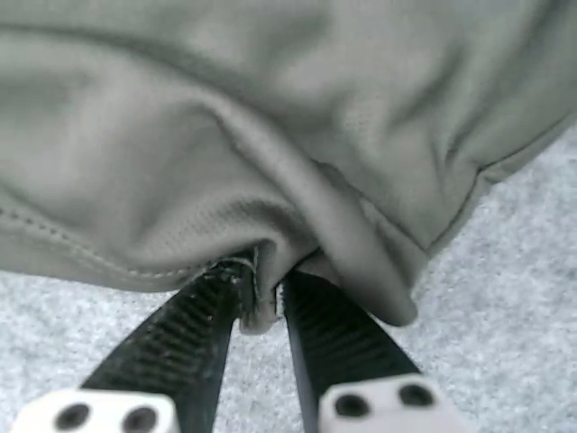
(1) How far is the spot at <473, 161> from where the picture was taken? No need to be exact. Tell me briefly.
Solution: The spot at <473, 161> sits 0.11 metres from the camera.
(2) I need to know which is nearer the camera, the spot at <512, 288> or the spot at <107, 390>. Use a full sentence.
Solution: When the spot at <512, 288> and the spot at <107, 390> are compared by distance to the camera, the closer is the spot at <107, 390>.
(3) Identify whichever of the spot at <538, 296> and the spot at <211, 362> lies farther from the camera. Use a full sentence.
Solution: Of the spot at <538, 296> and the spot at <211, 362>, the one farther from the camera is the spot at <538, 296>.
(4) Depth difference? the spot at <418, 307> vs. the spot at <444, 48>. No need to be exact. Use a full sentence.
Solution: With the spot at <444, 48> set to zero depth, the spot at <418, 307> sits at 0.03 metres.
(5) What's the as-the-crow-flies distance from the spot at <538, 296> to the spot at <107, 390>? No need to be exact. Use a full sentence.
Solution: The distance separating the spot at <538, 296> and the spot at <107, 390> is roughly 0.13 metres.
